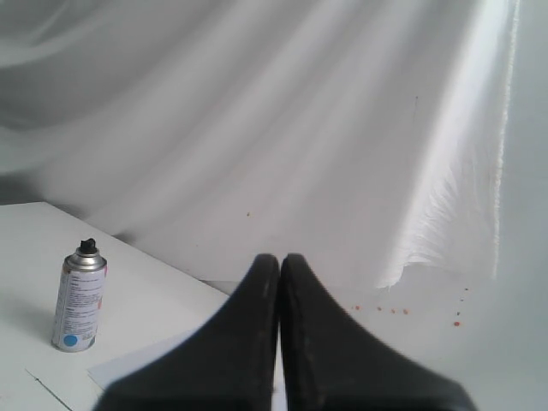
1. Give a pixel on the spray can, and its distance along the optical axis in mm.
78,300, 595 mm
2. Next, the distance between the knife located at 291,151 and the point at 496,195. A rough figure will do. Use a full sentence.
I can't spot any knife.
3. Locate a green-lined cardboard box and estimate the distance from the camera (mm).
I'd need a view that shows the green-lined cardboard box, and this one doesn't.
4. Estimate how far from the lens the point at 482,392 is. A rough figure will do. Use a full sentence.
Looking through the camera, the point at 482,392 is about 668 mm away.
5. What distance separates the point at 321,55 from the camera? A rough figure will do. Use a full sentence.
The photo places the point at 321,55 at a depth of 722 mm.
